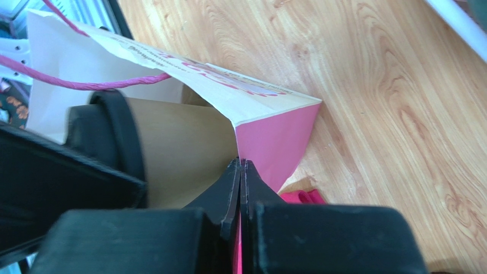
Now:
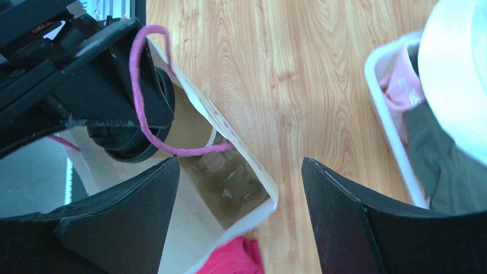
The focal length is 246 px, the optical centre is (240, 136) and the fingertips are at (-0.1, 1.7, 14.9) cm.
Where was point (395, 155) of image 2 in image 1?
[452, 25]
